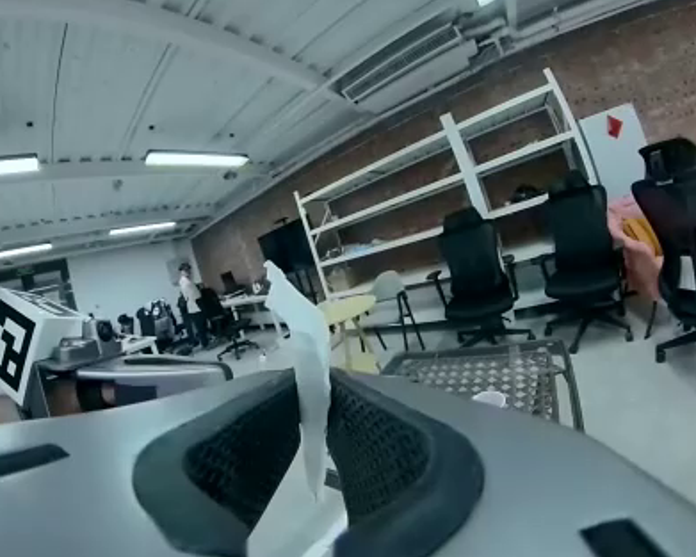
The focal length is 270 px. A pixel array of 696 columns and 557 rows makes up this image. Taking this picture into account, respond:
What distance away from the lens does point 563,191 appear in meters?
1.642

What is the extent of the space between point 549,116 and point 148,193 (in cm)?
503.0

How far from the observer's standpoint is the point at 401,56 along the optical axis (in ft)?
6.063

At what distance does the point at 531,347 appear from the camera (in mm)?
768

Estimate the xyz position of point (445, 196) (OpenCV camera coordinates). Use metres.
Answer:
(1.044, -0.840, 2.693)

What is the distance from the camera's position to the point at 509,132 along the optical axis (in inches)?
86.26

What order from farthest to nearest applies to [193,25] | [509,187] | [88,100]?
[509,187], [88,100], [193,25]

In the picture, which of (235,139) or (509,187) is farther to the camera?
(235,139)

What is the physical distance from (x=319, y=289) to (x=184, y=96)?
2798mm

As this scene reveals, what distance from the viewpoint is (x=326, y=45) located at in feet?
5.603

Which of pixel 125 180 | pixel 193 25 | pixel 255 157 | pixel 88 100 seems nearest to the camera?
pixel 193 25

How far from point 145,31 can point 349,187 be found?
2.473m

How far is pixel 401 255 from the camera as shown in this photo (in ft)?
10.233

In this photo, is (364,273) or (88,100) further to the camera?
(364,273)

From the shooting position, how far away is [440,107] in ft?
8.022

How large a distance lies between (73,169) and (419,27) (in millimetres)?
3541

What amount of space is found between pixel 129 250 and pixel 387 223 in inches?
205.24

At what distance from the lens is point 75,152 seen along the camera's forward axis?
1613mm

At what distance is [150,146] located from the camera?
2.156 meters

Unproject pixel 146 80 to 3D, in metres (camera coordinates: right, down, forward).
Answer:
(-1.461, -1.422, 1.327)

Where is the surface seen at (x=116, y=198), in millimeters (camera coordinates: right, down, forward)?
(-3313, -1072, 2937)

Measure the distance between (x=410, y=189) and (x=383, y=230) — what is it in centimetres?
58.0

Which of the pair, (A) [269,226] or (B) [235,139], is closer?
(B) [235,139]
